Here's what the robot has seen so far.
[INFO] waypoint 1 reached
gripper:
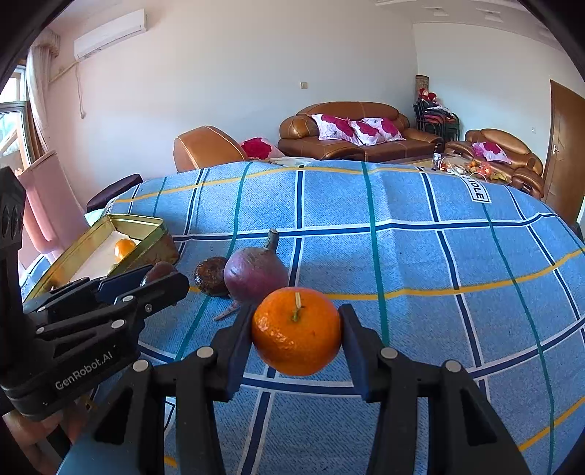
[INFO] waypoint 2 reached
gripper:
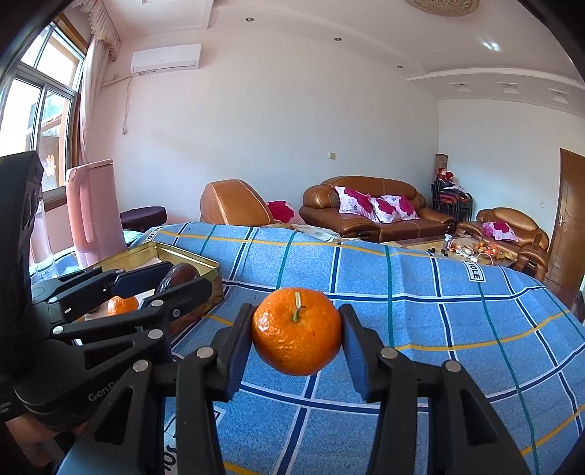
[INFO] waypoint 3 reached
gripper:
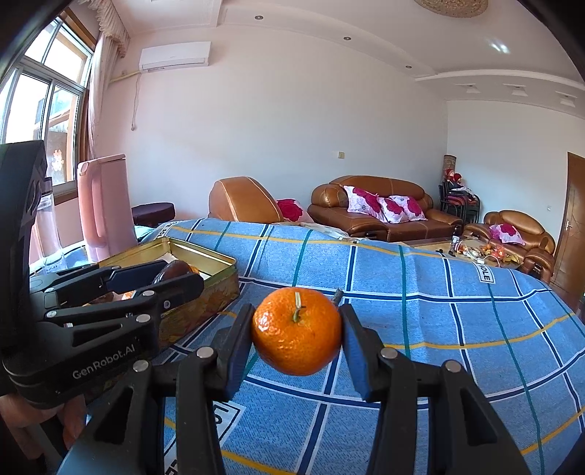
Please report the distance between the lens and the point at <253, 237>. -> The camera is 38.3cm from the point at <253, 237>.
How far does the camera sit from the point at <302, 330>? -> Maybe 9.1cm.
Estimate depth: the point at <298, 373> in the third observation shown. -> It's 9.1cm away.
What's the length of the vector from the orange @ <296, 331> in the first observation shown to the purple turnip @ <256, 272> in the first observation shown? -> I get 8.4cm.
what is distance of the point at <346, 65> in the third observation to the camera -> 220.5cm from the camera.
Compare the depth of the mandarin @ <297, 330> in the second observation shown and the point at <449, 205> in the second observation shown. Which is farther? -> The point at <449, 205> in the second observation shown is further.
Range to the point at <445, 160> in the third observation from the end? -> Close to 135.1cm.
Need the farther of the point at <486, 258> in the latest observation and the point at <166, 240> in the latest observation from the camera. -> The point at <486, 258> in the latest observation, by depth.
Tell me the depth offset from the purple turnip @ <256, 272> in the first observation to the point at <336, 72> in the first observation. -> Looks like 204.7cm.
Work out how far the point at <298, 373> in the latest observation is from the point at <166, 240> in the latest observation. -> My estimate is 37.9cm.
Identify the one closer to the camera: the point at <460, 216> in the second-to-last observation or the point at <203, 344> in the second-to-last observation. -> The point at <203, 344> in the second-to-last observation is nearer.
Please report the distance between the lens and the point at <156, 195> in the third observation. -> Maybe 208.5cm.
